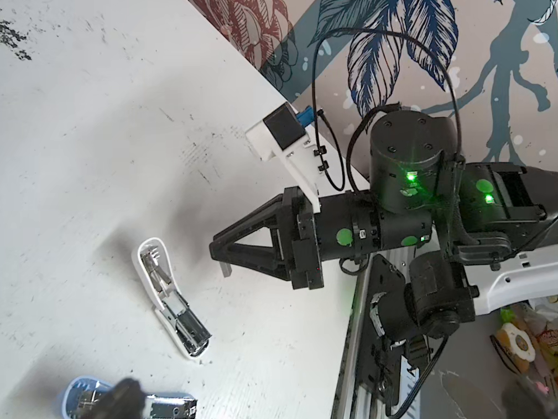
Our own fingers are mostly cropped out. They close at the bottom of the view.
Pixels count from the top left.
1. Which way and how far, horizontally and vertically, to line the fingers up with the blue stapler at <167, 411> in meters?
0.119 left, 0.197 down
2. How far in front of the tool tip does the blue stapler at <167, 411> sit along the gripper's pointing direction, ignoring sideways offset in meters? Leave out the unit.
0.127
